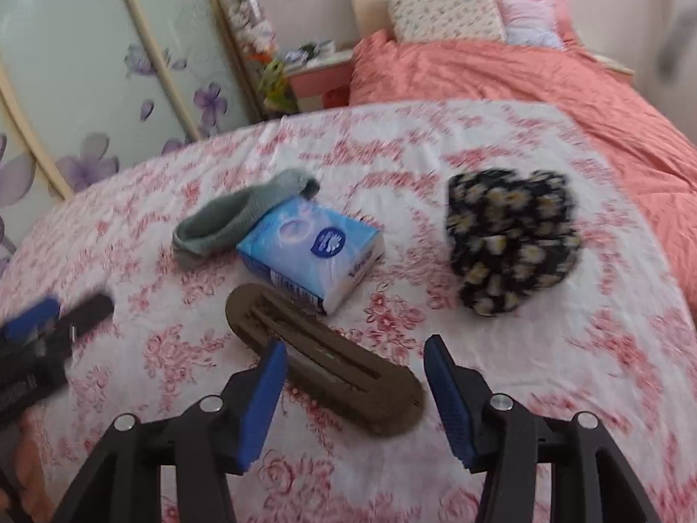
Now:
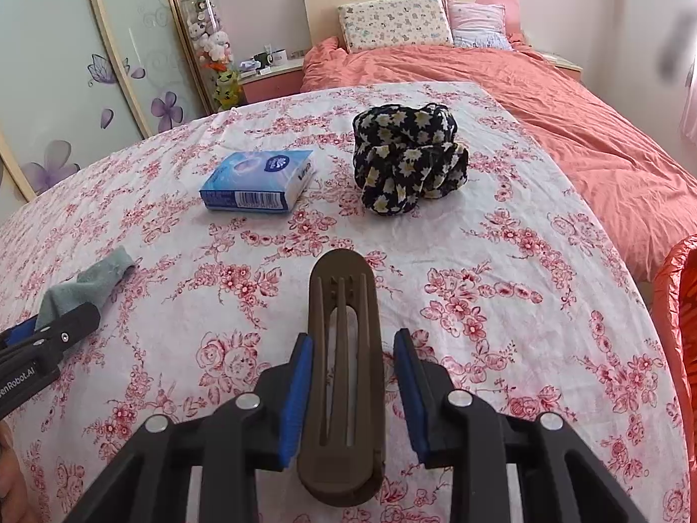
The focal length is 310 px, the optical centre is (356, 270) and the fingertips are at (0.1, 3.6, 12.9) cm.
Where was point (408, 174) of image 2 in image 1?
[524, 279]
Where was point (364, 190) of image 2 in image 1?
[464, 283]
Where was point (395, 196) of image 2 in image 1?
[502, 301]
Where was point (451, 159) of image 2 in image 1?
[568, 257]
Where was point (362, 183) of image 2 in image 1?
[459, 270]
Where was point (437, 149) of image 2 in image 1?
[560, 247]
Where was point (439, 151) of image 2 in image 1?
[561, 251]
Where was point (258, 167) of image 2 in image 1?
[306, 241]
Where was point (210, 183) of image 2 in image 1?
[249, 243]
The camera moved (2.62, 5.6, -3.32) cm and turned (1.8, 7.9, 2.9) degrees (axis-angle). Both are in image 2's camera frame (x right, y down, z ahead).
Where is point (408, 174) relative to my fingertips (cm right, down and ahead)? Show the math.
Match in image 1: (524, 279)
Lens distortion: noticeable, but triangulation still works here
Without the rotation = (524, 279) rotated by (-1.8, -7.9, -2.9) degrees = (473, 281)
Disparity in y = 281 − 174 = 107 px
Pixels from centre = 281 − 270 = 11 px
Depth = (focal length × move down − pixels from centre × move ahead) / disparity = (310 × 5.6 − 11 × (-3.32)) / 107 = (1736 − (-36.52)) / 107 = 1772.52 / 107 = 16.6 cm
Right of the camera ≈ 2.9 cm
Down from the camera ≈ -5.4 cm
From the fingertips = (right, down, depth) − fingertips = (2.9, -5.4, 16.6) − (0.1, 3.6, 12.9) = (2.8, -9.0, 3.7) cm
Between the fingers? no
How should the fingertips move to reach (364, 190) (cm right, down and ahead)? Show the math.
Match in image 1: (464, 283)
Lens distortion: small
Without the rotation = (464, 283) rotated by (-1.8, -7.9, -2.9) degrees = (419, 288)
Disparity in y = 288 − 190 = 98 px
Pixels from centre = 288 − 270 = 18 px
Depth = (focal length × move down − pixels from centre × move ahead) / disparity = (310 × 5.6 − 18 × (-3.32)) / 98 = (1736 − (-59.76)) / 98 = 1795.76 / 98 = 18.3 cm
Right of the camera ≈ 0.5 cm
Down from the camera ≈ -4.9 cm
From the fingertips = (right, down, depth) − fingertips = (0.5, -4.9, 18.3) − (0.1, 3.6, 12.9) = (0.4, -8.5, 5.4) cm
Between the fingers? no
